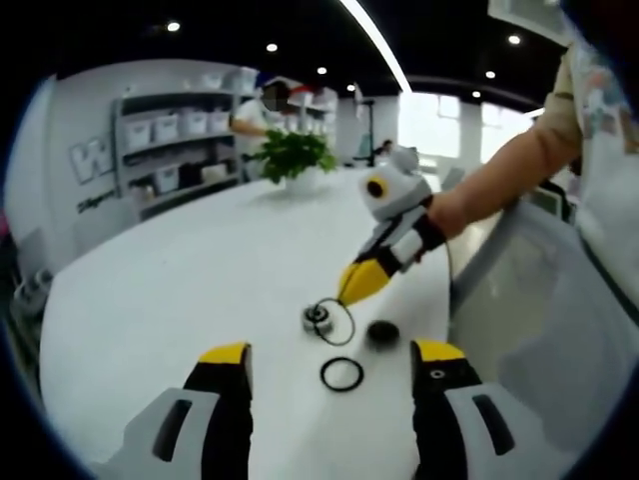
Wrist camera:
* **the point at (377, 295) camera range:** 0.32 meters.
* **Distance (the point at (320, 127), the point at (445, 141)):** 2.90 meters.
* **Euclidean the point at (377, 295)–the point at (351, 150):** 4.75 meters.
